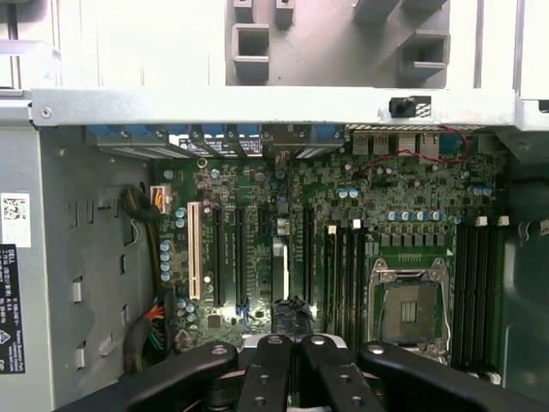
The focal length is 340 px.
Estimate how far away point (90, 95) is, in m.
0.151
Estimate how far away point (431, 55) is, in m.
0.293
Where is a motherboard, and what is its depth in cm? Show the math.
Position in the image: (369, 232)
Edges: (159, 232), (497, 253)
Span in the image = sqrt((497 - 159)**2 + (253 - 232)**2) = 339 px
Physical span ~ 31.4 cm
Distance from the camera = focal length * physical span / span in the image = 340 * 31.4 / 339 = 31.5 cm
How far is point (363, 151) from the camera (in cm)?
29.1
